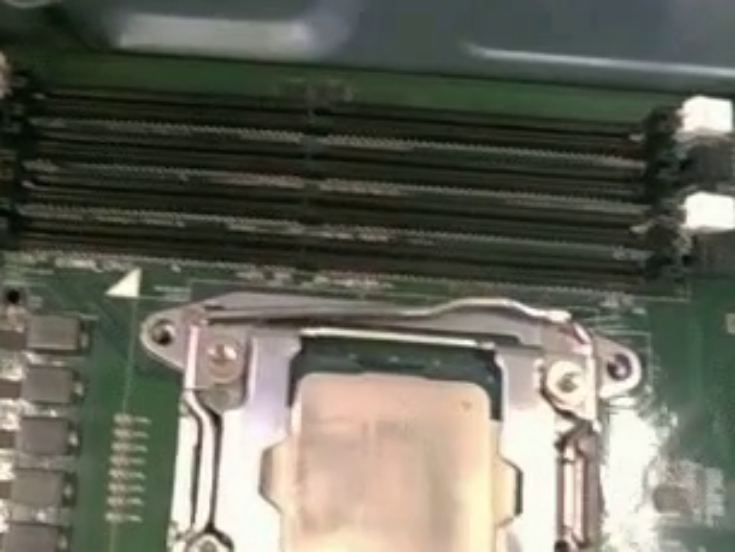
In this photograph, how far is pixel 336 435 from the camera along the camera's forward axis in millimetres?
186

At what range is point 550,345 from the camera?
0.201 metres

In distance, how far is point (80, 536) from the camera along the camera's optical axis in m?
0.181

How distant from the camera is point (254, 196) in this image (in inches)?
7.94

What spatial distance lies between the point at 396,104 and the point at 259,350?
0.204 ft

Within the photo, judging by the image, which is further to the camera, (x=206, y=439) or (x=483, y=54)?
(x=483, y=54)

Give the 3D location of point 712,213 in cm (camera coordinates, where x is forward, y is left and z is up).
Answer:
(19.6, -6.6, 1.2)

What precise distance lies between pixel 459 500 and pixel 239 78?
3.97 inches

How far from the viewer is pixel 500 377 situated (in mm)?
195

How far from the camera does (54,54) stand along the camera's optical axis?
0.206 m

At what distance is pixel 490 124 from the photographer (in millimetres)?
213

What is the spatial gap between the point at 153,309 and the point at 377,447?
0.054m

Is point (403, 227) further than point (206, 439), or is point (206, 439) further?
point (403, 227)

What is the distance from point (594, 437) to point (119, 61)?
0.128 meters

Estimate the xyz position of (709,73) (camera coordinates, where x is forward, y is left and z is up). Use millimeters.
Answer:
(219, -73, 43)

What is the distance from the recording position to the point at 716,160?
0.660 ft
